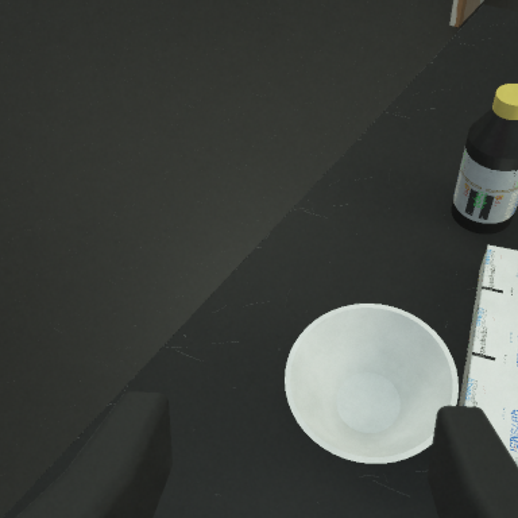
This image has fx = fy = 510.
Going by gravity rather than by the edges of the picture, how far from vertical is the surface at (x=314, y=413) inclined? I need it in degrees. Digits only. 35
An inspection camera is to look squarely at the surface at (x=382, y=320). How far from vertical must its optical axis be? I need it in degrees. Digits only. 56
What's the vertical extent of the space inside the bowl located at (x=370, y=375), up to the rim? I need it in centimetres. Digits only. 4.4
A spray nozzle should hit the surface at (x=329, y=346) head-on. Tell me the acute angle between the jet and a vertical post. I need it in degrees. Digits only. 55
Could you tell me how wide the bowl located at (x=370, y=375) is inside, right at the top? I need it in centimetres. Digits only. 10.8
